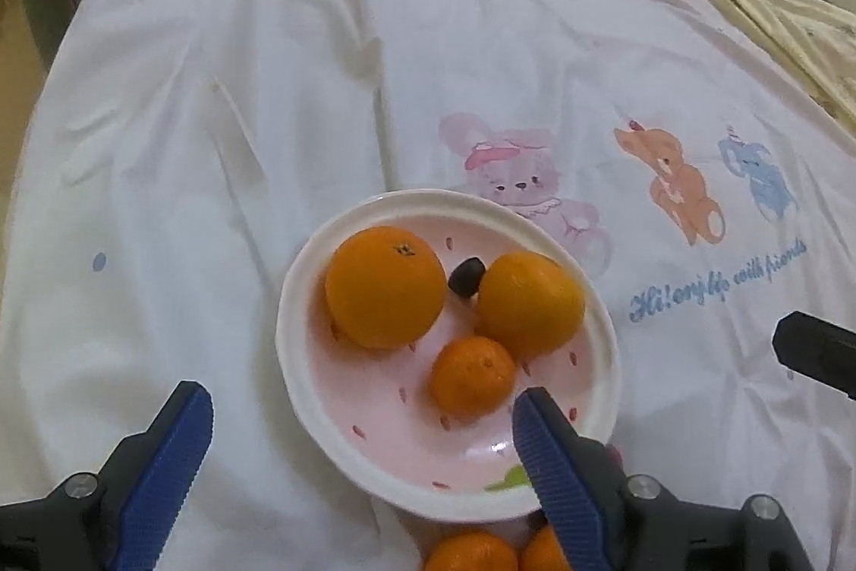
In camera directions, the plate at (364, 406) must be moved to the orange at (385, 279) by 1 centimetre to the right, 6 centimetres up and 1 centimetre back.
In image terms, the vertical direction the small dark fruit at (465, 279) must move to reach the plate at (364, 406) is down.
